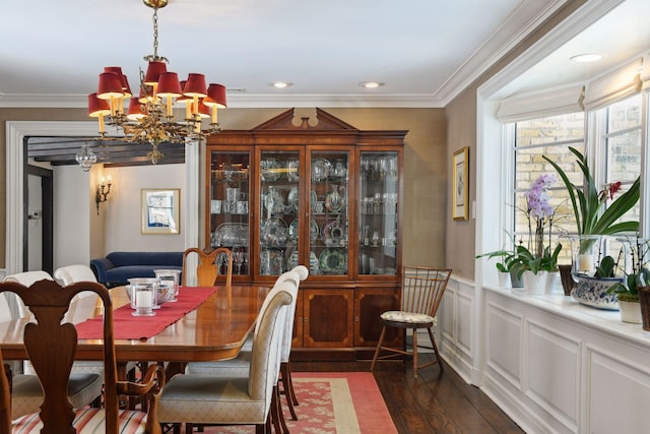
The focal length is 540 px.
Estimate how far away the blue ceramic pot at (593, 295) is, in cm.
275.3
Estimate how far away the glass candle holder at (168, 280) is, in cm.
300.6
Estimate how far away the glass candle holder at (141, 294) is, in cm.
255.9
